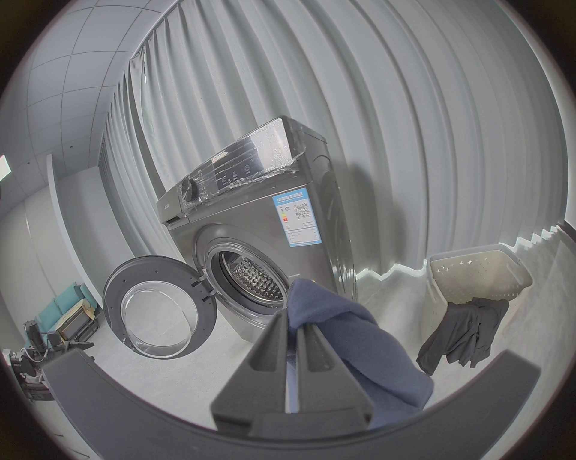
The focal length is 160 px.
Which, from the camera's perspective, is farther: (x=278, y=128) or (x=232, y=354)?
(x=232, y=354)

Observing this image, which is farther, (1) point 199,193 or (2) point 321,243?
(1) point 199,193

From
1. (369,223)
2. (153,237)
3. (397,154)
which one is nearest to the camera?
(397,154)

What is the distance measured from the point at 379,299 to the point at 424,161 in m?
0.771

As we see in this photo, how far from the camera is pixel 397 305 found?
672mm

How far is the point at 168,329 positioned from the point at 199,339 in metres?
0.140

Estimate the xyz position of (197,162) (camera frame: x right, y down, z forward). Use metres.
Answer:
(-0.687, -0.503, 1.015)

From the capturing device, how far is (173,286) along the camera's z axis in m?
0.471

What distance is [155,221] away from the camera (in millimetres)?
1359

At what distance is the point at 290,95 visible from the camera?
25.51 inches

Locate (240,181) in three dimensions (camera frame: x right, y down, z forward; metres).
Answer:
(-0.095, -0.093, 0.290)

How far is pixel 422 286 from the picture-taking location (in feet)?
2.252

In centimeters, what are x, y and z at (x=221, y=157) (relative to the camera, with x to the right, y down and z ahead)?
(-14.4, -15.4, 29.7)

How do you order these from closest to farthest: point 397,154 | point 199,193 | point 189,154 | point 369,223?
point 199,193
point 397,154
point 369,223
point 189,154

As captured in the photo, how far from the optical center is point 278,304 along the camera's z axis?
0.558 m

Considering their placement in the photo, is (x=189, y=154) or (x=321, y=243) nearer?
(x=321, y=243)

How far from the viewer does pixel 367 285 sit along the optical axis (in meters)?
0.890

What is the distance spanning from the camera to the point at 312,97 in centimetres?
62.0

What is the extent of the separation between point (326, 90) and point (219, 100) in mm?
681

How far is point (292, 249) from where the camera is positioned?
331 millimetres

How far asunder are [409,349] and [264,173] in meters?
0.834

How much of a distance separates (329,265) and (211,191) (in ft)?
1.014

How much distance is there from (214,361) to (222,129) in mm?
1417
